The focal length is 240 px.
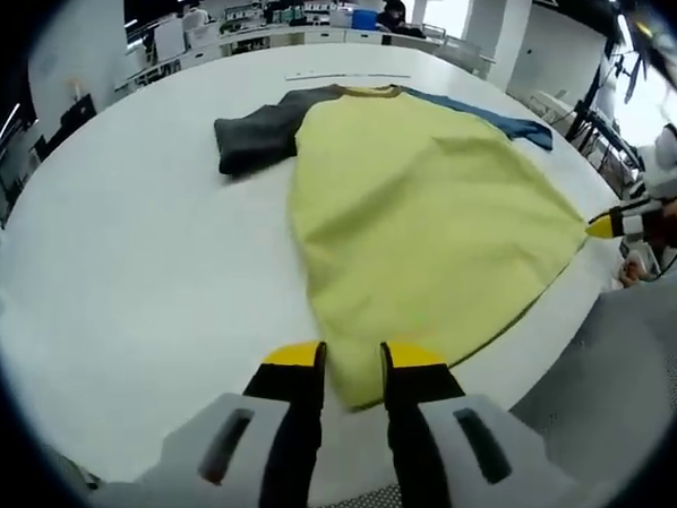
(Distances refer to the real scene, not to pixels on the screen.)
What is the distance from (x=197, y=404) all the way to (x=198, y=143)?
0.283m

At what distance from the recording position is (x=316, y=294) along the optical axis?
0.143 m

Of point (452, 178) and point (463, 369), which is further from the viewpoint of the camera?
point (452, 178)

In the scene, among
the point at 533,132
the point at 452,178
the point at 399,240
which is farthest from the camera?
the point at 533,132

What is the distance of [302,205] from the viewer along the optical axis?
0.177 metres

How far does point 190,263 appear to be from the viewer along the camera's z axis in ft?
0.498

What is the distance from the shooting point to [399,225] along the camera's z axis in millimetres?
171

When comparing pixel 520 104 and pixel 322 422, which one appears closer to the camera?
pixel 322 422

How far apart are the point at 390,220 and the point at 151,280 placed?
7.51 inches

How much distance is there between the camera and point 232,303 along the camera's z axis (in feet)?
0.454

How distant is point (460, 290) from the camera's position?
0.467 ft

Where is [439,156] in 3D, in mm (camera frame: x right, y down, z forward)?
(103, -99, 214)

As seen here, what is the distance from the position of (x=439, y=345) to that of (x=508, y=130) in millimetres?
410

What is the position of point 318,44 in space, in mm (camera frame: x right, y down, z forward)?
(-95, -847, 694)

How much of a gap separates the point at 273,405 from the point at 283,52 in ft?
3.010

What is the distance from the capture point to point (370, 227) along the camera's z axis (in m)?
0.169

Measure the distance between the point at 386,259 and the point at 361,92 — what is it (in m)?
0.307

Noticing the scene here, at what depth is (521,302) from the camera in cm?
13.9

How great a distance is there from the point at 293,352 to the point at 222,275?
0.082 meters

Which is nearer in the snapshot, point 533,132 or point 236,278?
point 236,278

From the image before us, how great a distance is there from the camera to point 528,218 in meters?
0.176

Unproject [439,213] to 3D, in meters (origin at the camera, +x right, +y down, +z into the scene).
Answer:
(0.081, -0.032, 0.178)

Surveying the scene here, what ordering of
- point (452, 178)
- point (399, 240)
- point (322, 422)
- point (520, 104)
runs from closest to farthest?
1. point (322, 422)
2. point (399, 240)
3. point (452, 178)
4. point (520, 104)
